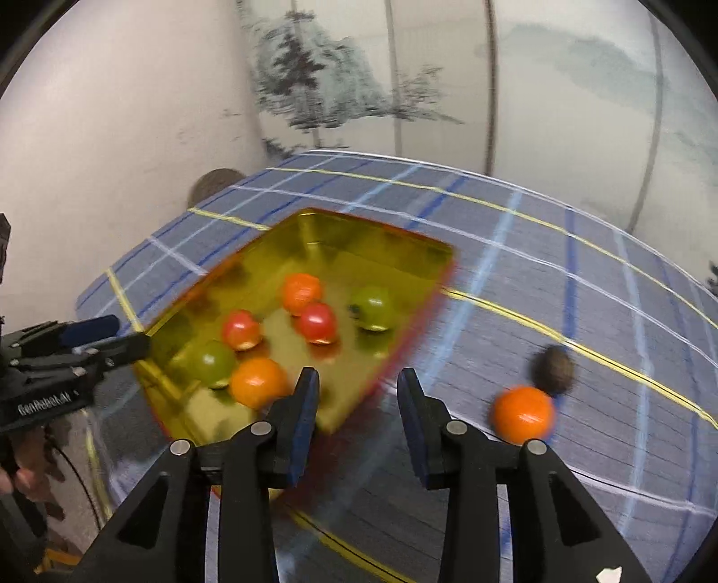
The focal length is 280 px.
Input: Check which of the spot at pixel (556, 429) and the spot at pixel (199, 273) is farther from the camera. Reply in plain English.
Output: The spot at pixel (199, 273), I'd say.
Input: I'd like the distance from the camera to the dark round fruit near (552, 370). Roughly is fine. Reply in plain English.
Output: I'd say 149 mm.
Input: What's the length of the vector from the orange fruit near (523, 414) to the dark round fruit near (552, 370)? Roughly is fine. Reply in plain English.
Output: 45 mm or so.
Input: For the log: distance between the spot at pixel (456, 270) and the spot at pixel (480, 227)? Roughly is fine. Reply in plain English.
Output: I get 105 mm.
